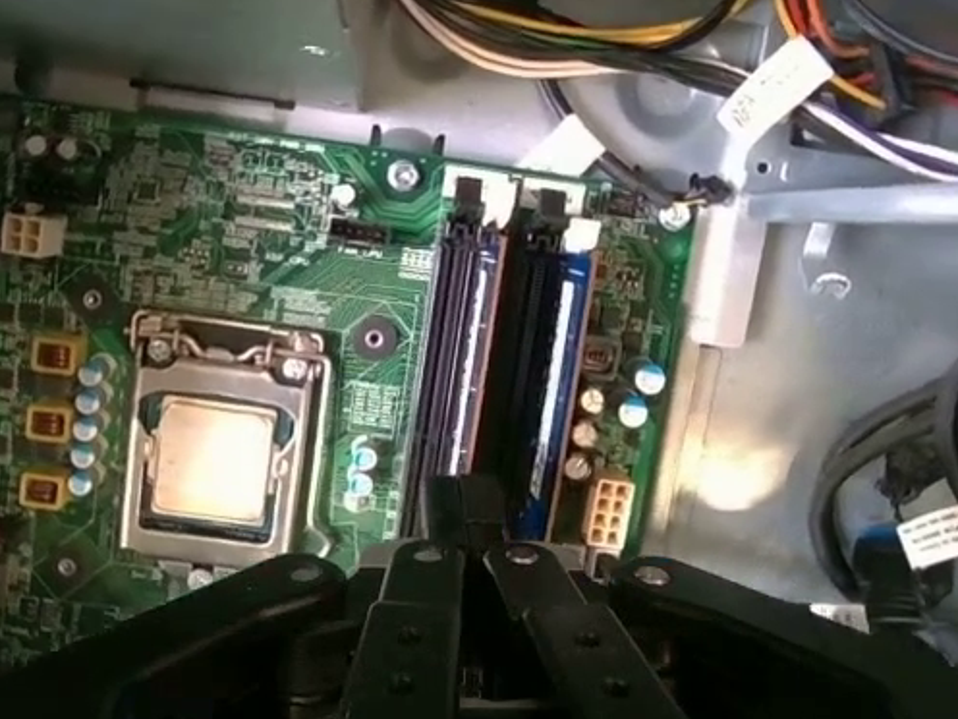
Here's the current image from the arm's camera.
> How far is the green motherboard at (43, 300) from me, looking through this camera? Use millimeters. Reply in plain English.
The z-distance from the camera to the green motherboard at (43, 300) is 200 millimeters.
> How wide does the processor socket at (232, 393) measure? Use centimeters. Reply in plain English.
Side to side, the width of the processor socket at (232, 393) is about 5.1 centimeters.
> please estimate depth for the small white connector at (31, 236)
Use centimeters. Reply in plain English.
Relative to the camera, the small white connector at (31, 236) sits at a depth of 18.7 centimeters.
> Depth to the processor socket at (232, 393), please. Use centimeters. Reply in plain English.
The processor socket at (232, 393) has a depth from the camera of 19.9 centimeters.
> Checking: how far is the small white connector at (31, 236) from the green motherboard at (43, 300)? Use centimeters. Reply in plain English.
The direct distance between the small white connector at (31, 236) and the green motherboard at (43, 300) works out to 2.1 centimeters.
